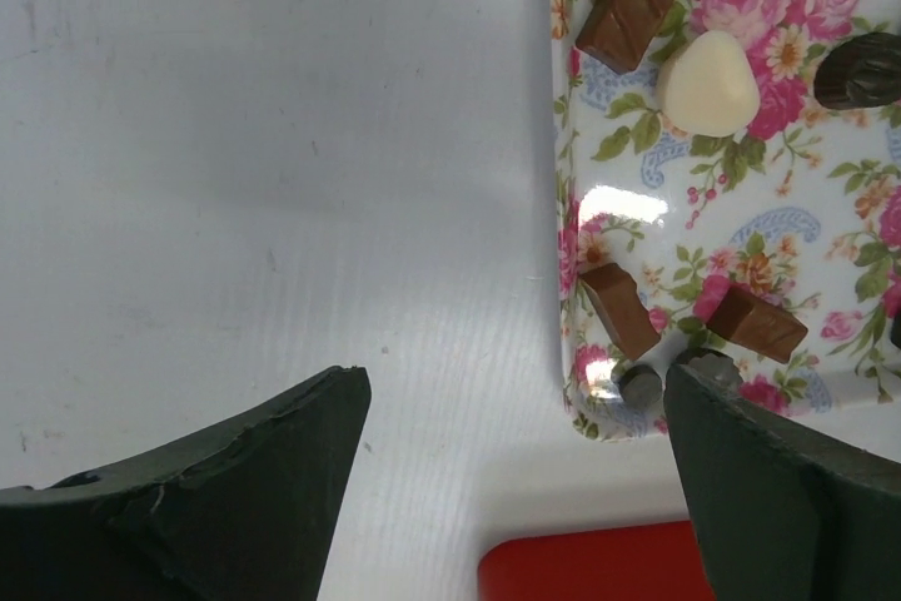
- Is it true that the chocolate at 750,322 is anywhere but the right half of the image?
= no
- If a marble started at the floral tray at 854,213 and rolled straight toward the left edge of the photo, would it cross the photo's centre line?
= yes
